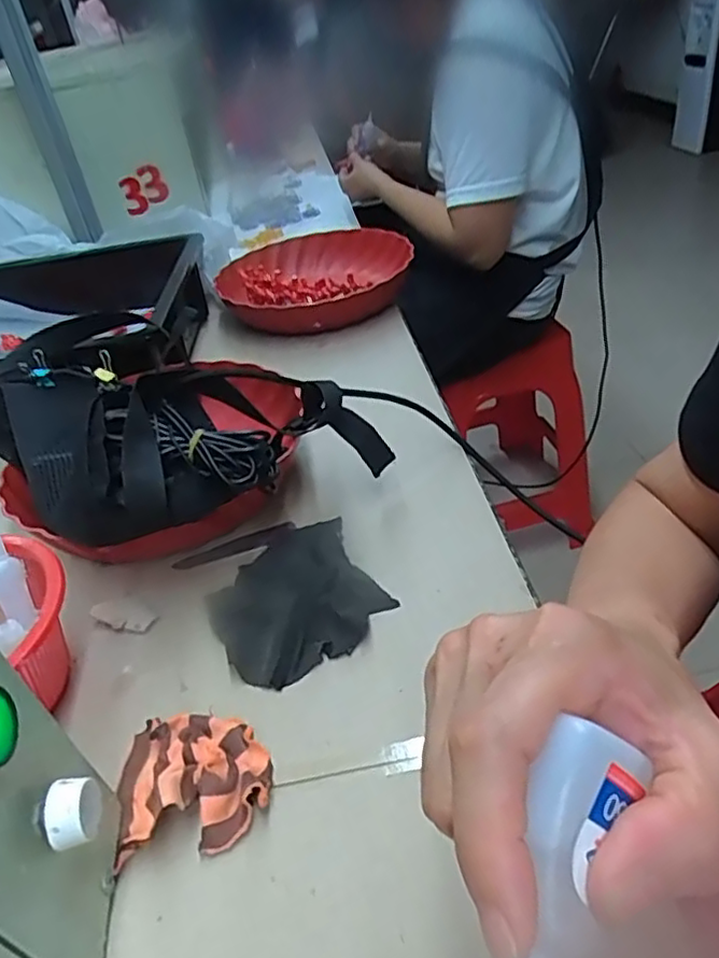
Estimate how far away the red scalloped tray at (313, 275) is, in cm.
85.1
